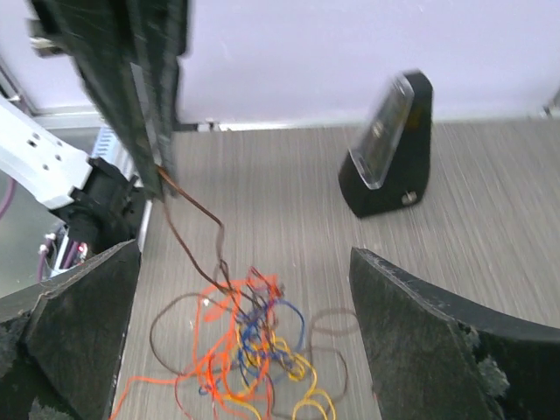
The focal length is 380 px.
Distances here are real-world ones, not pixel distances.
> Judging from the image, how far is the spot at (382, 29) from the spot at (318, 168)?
about 24.2 cm
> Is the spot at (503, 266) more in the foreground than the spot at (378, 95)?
yes
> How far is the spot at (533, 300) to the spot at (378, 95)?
about 41.6 cm
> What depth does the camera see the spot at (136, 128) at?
about 16.3 cm
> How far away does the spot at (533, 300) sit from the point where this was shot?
about 49.4 cm
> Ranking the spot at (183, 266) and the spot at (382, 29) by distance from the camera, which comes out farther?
the spot at (382, 29)
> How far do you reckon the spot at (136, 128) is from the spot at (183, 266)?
about 38.5 cm
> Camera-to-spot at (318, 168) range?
about 62.2 cm
